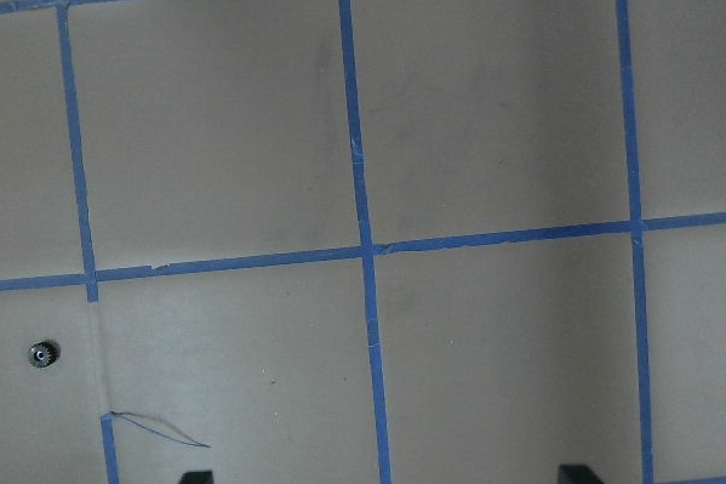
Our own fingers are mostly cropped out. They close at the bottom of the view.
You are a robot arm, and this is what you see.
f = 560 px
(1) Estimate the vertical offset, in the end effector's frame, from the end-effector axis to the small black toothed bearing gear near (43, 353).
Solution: 0.048 metres down
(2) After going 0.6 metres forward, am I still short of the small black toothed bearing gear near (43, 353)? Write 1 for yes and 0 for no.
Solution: 0
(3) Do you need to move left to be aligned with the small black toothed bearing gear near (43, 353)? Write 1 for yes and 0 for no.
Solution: 1
